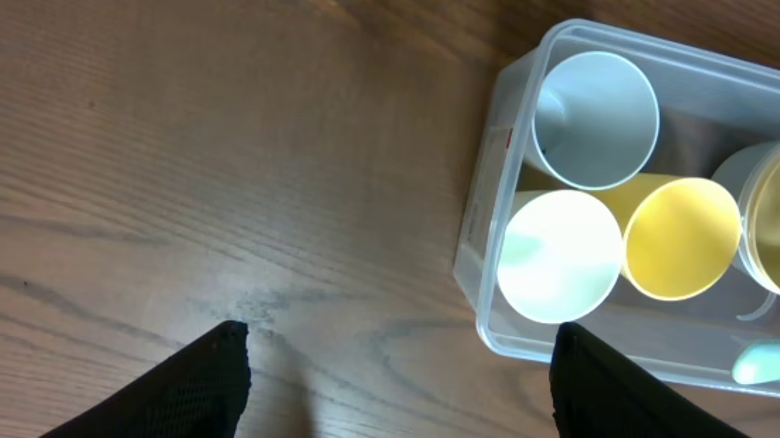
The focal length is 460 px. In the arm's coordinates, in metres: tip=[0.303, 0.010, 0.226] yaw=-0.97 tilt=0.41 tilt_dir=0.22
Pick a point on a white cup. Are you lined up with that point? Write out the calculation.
White cup: pixel (562, 253)
Where the gripper would land: (342, 204)
Error right in the image ~ 0.122 m
Error up in the image ~ -0.019 m
Image right, in the arm's axes = (cos(yaw), sin(yaw)) = (cos(-0.97), sin(-0.97)) = (0.565, -0.825)
Image up, in the arm's axes = (-sin(yaw), cos(yaw)) = (0.825, 0.565)
Move = error right * image right + error up * image up = 0.122 * (0.565, -0.825) + (-0.019) * (0.825, 0.565) = (0.053, -0.111) m
Target = tip + move = (0.303, 0.010) + (0.053, -0.111) = (0.356, -0.101) m
Length of the move = sqrt(0.053**2 + (-0.111)**2) = 0.123 m
Lined up (within 0.02 m)? 0.123 >= 0.02, so no
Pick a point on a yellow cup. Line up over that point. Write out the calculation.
Yellow cup: pixel (675, 211)
Where the gripper would land: (342, 204)
Error right in the image ~ 0.199 m
Error up in the image ~ 0.003 m
Image right, in the arm's axes = (cos(yaw), sin(yaw)) = (cos(-0.97), sin(-0.97)) = (0.565, -0.825)
Image up, in the arm's axes = (-sin(yaw), cos(yaw)) = (0.825, 0.565)
Move = error right * image right + error up * image up = 0.199 * (0.565, -0.825) + 0.003 * (0.825, 0.565) = (0.115, -0.162) m
Target = tip + move = (0.303, 0.010) + (0.115, -0.162) = (0.418, -0.152) m
Length of the move = sqrt(0.115**2 + (-0.162)**2) = 0.199 m
Lined up already (within 0.02 m)? 0.199 >= 0.02, so no
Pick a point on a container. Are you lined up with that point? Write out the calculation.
Container: pixel (735, 104)
Where the gripper would land: (342, 204)
Error right in the image ~ 0.263 m
Error up in the image ~ 0.072 m
Image right, in the arm's axes = (cos(yaw), sin(yaw)) = (cos(-0.97), sin(-0.97)) = (0.565, -0.825)
Image up, in the arm's axes = (-sin(yaw), cos(yaw)) = (0.825, 0.565)
Move = error right * image right + error up * image up = 0.263 * (0.565, -0.825) + 0.072 * (0.825, 0.565) = (0.208, -0.176) m
Target = tip + move = (0.303, 0.010) + (0.208, -0.176) = (0.511, -0.166) m
Length of the move = sqrt(0.208**2 + (-0.176)**2) = 0.272 m
Lined up (within 0.02 m)? 0.272 >= 0.02, so no
